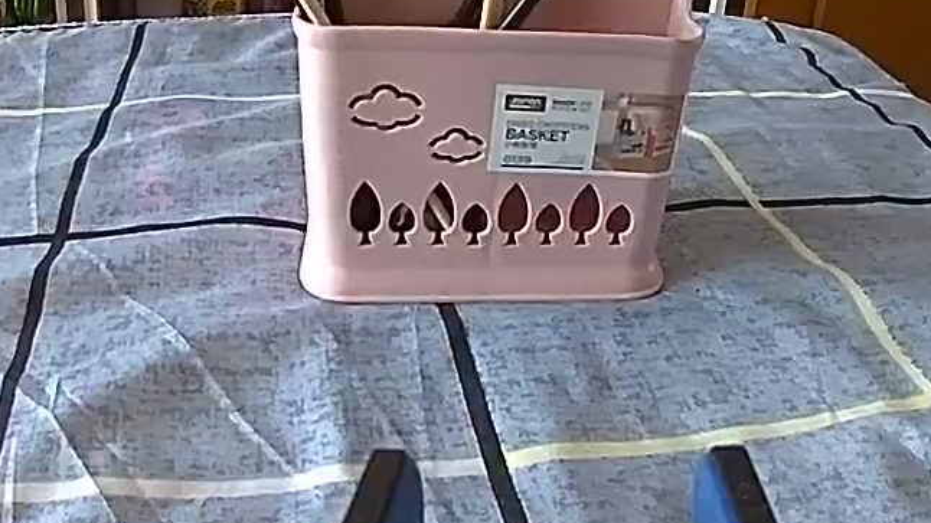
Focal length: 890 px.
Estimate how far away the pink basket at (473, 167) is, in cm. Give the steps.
Actual span ≈ 13.7 cm
Edge pixels: (301, 97), (683, 97)
Apparent span = 683 - 301 = 382 px
Distance from the camera = focal length · actual span / apparent span = 890 · 13.7 / 382 = 31.9 cm
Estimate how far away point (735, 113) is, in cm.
53.7
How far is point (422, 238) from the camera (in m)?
0.336
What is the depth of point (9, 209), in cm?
35.6
